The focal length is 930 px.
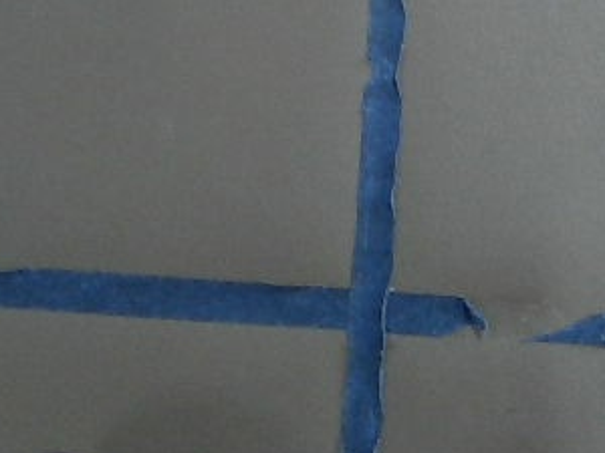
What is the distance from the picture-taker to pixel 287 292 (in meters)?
0.23

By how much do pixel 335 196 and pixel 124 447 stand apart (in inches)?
3.03

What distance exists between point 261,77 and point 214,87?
0.01 metres

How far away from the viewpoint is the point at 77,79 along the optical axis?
24.2cm

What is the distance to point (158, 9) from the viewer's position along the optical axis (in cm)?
24.2

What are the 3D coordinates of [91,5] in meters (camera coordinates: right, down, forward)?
(-0.055, -0.058, 0.244)

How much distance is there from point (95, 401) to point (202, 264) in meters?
0.04

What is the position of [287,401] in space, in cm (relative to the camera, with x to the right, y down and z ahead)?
(-0.3, 4.1, 22.9)

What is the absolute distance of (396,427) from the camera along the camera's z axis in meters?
0.23

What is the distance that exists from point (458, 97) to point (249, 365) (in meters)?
0.08

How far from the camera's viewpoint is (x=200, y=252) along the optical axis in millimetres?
234

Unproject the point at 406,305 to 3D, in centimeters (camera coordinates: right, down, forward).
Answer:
(2.5, 1.9, 23.0)

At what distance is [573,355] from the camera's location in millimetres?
226

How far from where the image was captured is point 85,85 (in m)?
0.24

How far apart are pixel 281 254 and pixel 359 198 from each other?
2.4cm

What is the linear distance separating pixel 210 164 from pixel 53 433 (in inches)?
2.86

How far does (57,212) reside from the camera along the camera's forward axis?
238mm

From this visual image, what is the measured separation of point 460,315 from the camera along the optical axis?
0.750ft
